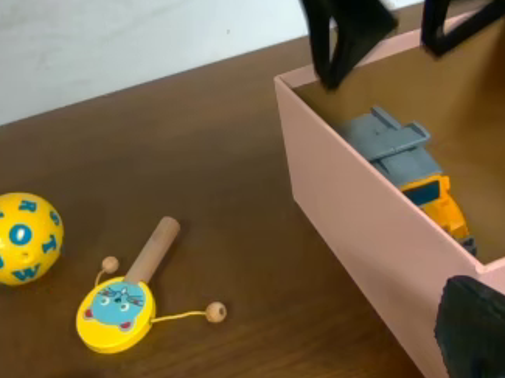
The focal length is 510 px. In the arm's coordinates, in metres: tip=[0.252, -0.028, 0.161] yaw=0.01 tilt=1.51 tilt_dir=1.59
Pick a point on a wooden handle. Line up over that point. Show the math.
Wooden handle: pixel (156, 249)
Where the gripper would land: below the picture
Offset right in the picture ~ -0.067 m
Offset up in the picture ~ 0.194 m
Picture right, in the arm's axes = (cos(yaw), sin(yaw)) = (cos(0.01), sin(0.01)) = (1.000, 0.010)
Picture up, in the arm's axes = (-sin(yaw), cos(yaw)) = (-0.010, 1.000)
Move = offset right * picture right + offset up * picture up = -0.067 * (1.000, 0.010) + 0.194 * (-0.010, 1.000) = (-0.069, 0.193) m
New position = tip + move = (0.252, -0.028) + (-0.069, 0.193) = (0.183, 0.165) m
Distance to move = sqrt((-0.069)**2 + 0.193**2) = 0.205 m
Lined up already (within 0.02 m)? 0.205 >= 0.02, so no
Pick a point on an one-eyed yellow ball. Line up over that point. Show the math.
One-eyed yellow ball: pixel (17, 226)
Where the gripper would land: below the picture
Offset right in the picture ~ -0.150 m
Offset up in the picture ~ 0.190 m
Picture right, in the arm's axes = (cos(yaw), sin(yaw)) = (cos(0.01), sin(0.01)) = (1.000, 0.010)
Picture up, in the arm's axes = (-sin(yaw), cos(yaw)) = (-0.010, 1.000)
Move = offset right * picture right + offset up * picture up = -0.150 * (1.000, 0.010) + 0.190 * (-0.010, 1.000) = (-0.152, 0.189) m
New position = tip + move = (0.252, -0.028) + (-0.152, 0.189) = (0.100, 0.161) m
Distance to move = sqrt((-0.152)**2 + 0.189**2) = 0.243 m
Lined up already (within 0.02 m)? 0.243 >= 0.02, so no
